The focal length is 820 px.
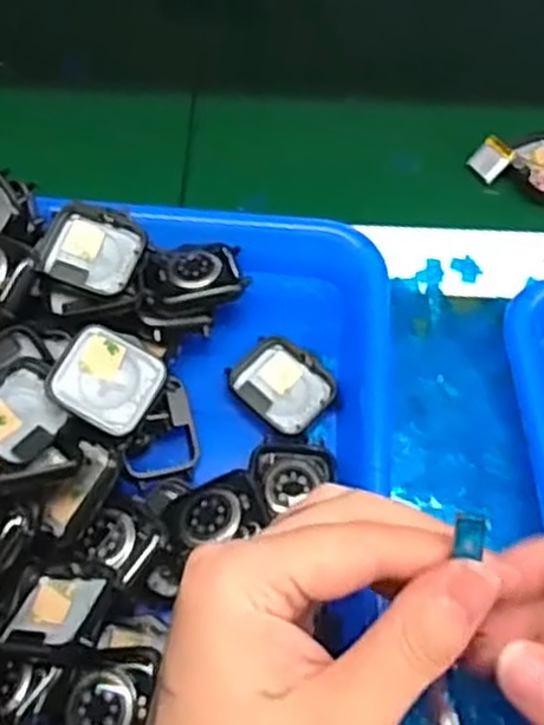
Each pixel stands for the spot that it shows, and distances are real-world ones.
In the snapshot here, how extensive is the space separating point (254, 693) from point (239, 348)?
0.614 ft

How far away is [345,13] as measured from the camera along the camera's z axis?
3.063 feet

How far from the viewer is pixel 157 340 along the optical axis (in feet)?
1.184

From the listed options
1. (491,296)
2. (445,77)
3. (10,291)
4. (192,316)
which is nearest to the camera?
(10,291)

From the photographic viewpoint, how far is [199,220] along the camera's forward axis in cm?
39.1

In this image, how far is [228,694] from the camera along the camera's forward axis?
0.723 feet

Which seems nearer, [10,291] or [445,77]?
[10,291]

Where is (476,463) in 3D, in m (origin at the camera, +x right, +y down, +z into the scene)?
(0.089, 0.043, 0.374)

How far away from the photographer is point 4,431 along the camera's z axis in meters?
0.333

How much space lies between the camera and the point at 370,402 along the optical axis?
1.170 ft

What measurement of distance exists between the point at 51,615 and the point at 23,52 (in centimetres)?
63.6

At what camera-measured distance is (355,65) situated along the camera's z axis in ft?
3.176

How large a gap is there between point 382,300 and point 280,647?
0.621 feet

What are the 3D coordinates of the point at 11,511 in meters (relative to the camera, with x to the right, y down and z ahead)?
(-0.097, 0.054, 0.314)

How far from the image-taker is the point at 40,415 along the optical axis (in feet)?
1.113

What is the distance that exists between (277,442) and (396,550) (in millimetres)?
137

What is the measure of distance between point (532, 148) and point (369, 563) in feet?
1.015

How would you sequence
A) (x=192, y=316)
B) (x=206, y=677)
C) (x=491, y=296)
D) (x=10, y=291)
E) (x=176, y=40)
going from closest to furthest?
(x=206, y=677) → (x=10, y=291) → (x=192, y=316) → (x=491, y=296) → (x=176, y=40)

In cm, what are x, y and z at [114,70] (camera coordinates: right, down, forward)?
(-17.6, -32.5, 88.2)

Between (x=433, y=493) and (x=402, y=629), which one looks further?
(x=433, y=493)

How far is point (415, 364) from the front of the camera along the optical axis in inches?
15.45

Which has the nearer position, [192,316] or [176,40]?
[192,316]

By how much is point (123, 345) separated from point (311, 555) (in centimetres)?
14.1
